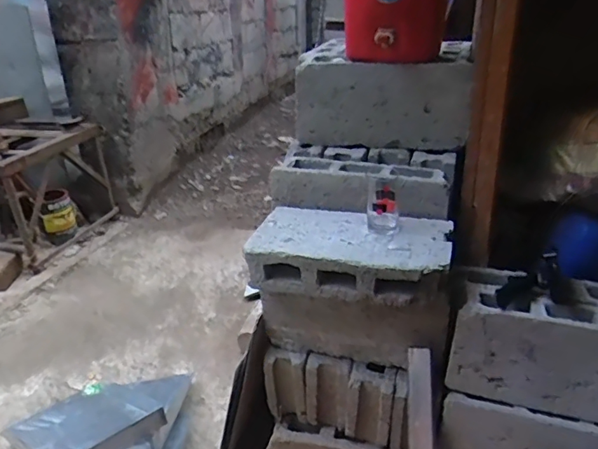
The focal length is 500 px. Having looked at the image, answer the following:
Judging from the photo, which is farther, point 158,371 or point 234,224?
point 234,224

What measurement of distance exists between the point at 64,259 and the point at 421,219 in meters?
1.86

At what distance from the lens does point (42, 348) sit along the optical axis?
178.6 cm

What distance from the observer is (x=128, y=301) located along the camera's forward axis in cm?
203.6

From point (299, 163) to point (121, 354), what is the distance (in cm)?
103.9

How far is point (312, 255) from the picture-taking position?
955 millimetres

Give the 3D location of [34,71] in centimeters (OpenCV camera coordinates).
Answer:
(-131.3, -75.9, 249.7)

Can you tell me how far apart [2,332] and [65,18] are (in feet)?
4.69

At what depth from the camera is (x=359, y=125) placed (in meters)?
1.18

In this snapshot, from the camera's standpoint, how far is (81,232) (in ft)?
8.42

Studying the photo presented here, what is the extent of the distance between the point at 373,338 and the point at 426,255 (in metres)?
0.26

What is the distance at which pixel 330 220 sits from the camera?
1.08 m

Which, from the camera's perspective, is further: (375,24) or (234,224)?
(234,224)

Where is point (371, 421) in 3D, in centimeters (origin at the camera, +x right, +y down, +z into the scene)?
(16.5, 44.7, 113.0)

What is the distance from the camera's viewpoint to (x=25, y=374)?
1.68 m

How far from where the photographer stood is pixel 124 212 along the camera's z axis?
282.0cm

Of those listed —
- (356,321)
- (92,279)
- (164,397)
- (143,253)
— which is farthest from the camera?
(143,253)

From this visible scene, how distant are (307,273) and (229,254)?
1.44 m

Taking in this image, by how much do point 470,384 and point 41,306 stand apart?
5.584 ft

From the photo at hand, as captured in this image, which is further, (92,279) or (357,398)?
(92,279)

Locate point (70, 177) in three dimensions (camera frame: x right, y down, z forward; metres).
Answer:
(-1.209, -0.250, 2.655)

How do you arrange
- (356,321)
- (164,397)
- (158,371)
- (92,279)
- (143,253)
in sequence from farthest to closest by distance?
(143,253)
(92,279)
(158,371)
(164,397)
(356,321)

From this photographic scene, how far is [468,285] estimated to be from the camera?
102.9 cm
